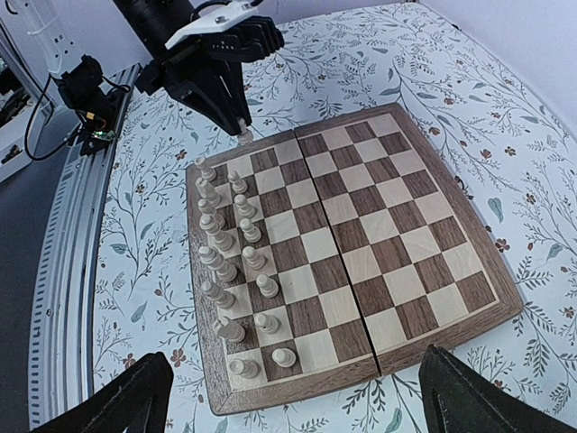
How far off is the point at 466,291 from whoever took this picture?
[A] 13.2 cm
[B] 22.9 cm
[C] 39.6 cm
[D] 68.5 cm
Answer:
B
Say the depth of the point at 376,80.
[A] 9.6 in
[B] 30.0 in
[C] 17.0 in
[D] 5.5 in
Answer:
C
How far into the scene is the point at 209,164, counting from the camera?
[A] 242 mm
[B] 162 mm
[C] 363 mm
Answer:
C
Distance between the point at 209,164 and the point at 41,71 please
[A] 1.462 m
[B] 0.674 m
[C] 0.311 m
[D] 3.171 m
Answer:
B
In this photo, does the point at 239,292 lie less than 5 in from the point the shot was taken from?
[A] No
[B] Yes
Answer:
A
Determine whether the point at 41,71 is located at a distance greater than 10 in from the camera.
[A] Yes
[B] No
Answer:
A
